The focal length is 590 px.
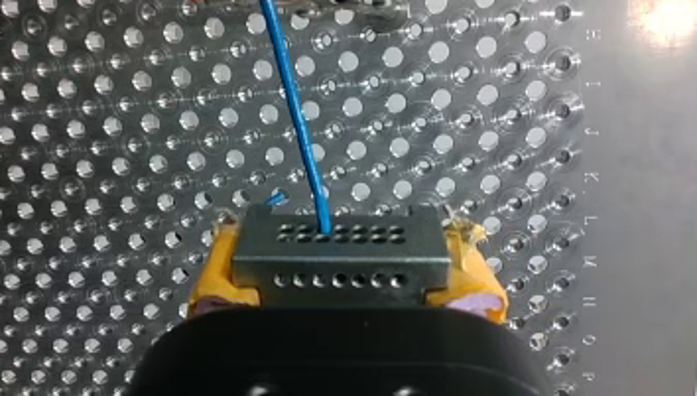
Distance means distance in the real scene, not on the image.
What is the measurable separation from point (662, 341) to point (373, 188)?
0.514ft

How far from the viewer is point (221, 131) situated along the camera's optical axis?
11.31 inches

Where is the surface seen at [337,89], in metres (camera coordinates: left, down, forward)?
(0.005, -0.050, 0.274)

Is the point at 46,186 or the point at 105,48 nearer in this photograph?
the point at 105,48

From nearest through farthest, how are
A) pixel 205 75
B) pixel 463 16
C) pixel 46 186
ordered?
pixel 463 16
pixel 205 75
pixel 46 186

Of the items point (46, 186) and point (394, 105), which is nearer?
point (394, 105)

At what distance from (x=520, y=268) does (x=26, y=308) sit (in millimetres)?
272

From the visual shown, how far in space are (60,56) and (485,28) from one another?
20.3 centimetres

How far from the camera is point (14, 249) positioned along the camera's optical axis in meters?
0.323

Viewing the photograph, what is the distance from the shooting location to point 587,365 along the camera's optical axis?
0.293 metres

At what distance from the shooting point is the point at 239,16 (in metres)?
0.271

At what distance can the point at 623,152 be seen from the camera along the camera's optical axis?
26.3 cm

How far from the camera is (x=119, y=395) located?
0.340 m

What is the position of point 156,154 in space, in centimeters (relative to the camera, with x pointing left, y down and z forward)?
(9.6, -2.2, 29.6)

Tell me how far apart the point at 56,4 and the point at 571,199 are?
259 millimetres

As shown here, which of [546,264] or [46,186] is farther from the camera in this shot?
[46,186]

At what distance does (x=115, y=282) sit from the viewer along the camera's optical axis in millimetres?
320

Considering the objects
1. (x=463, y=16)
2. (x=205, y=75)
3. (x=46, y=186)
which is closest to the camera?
(x=463, y=16)

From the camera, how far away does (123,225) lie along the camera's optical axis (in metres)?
0.310

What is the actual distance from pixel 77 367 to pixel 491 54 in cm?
28.4

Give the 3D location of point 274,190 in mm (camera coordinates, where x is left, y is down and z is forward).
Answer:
(37, -4, 293)

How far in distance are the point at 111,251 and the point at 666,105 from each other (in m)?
0.278

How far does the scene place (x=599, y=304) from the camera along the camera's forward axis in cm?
28.4
